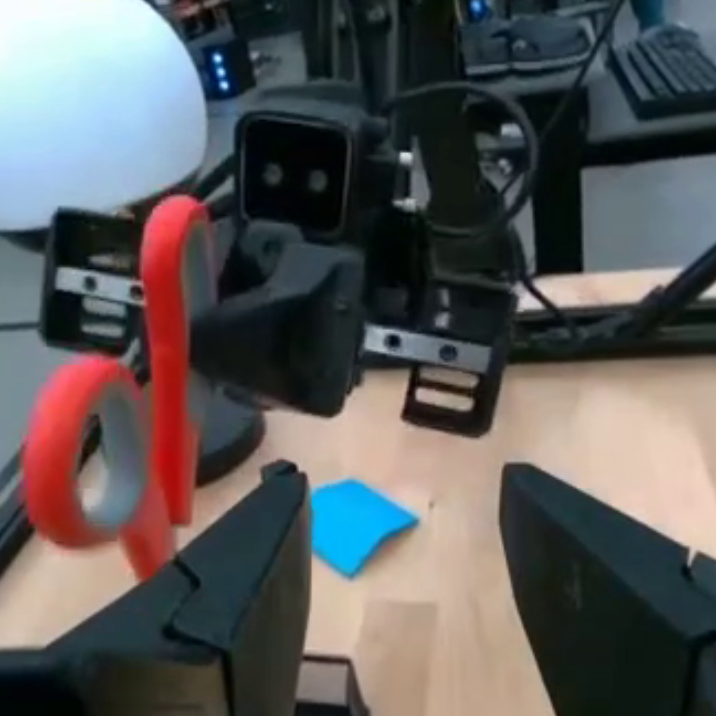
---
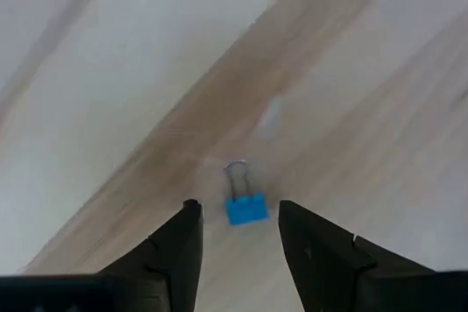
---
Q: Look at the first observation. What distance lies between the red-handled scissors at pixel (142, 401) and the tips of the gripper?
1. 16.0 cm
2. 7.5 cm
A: 2.
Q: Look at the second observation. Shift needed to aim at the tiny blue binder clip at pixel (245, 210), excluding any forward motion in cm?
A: right 0.3 cm, then down 0.2 cm
